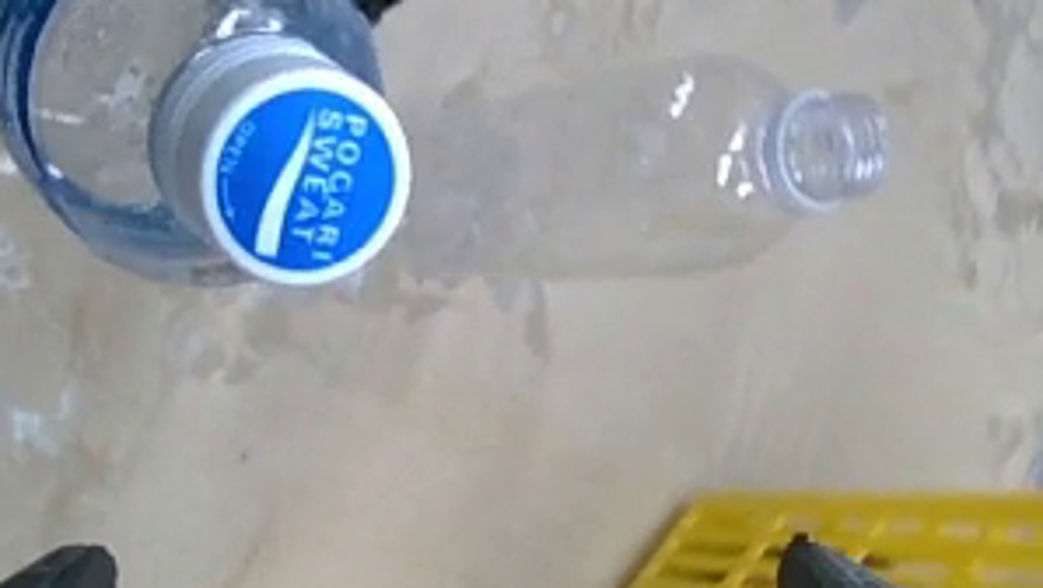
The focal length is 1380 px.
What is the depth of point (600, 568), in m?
0.60
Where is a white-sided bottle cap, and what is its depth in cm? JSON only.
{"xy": [281, 159], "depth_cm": 17.8}
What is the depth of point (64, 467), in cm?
45.9
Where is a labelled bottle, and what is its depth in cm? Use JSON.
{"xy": [183, 64], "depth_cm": 19.2}
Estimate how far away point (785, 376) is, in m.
0.65
